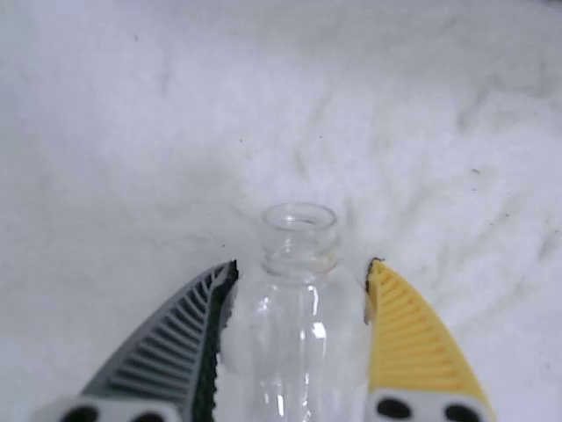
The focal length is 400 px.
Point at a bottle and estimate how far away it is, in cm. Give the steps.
Location: (314, 294)
Endpoints: (223, 310), (365, 318)
Span in pixels = √((365 - 223)² + (318 - 310)²) = 142 px
Physical span ≈ 4.8 cm
Depth = focal length × physical span / span in pixels = 400 × 4.8 / 142 = 13.5 cm
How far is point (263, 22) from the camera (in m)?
0.13
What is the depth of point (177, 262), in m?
0.14
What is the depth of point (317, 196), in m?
0.14
